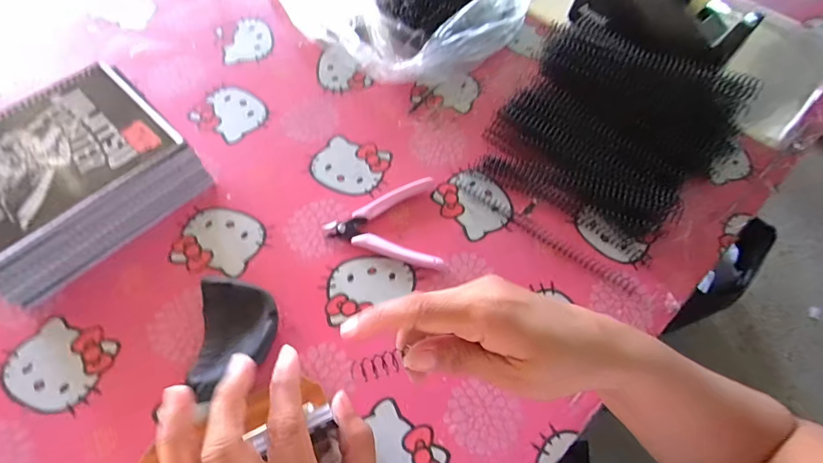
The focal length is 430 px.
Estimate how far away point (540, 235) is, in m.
0.444
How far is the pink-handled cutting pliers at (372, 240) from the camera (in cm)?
43.6
